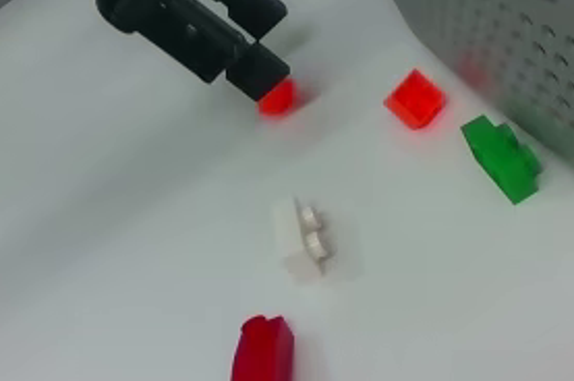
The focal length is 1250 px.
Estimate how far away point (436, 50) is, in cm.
47.1
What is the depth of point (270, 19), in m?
0.54
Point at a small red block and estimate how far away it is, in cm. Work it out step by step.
Pixel: (417, 100)
Opposite edges: (399, 84), (435, 120)
Size in the image = sqrt((435 - 399)**2 + (120 - 84)**2) = 51 px
True size ~ 1.9 cm
Depth = focal length * true size / size in the image = 1250 * 1.9 / 51 = 46.6 cm
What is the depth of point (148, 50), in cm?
62.6
